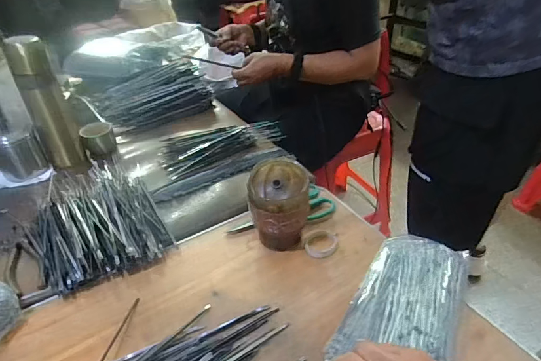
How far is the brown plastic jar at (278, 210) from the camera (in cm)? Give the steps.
Edge pixels: (278, 157), (278, 251)
Actual size ~ 13.5 cm
Apparent size = 251 - 157 = 94 px
Focal length ~ 370 px
Distance from the camera = focal length * actual size / apparent size = 370 * 13.5 / 94 = 53.1 cm
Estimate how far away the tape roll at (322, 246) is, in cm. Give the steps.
Edge pixels: (303, 244), (338, 244)
Actual size ~ 5.3 cm
Apparent size = 338 - 303 = 35 px
Distance from the camera = focal length * actual size / apparent size = 370 * 5.3 / 35 = 56.0 cm
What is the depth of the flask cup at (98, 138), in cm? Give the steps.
Edge pixels: (92, 122), (104, 159)
Actual size ~ 8.0 cm
Apparent size = sqrt((104 - 92)**2 + (159 - 122)**2) = 39 px
Distance from the camera = focal length * actual size / apparent size = 370 * 8.0 / 39 = 75.9 cm
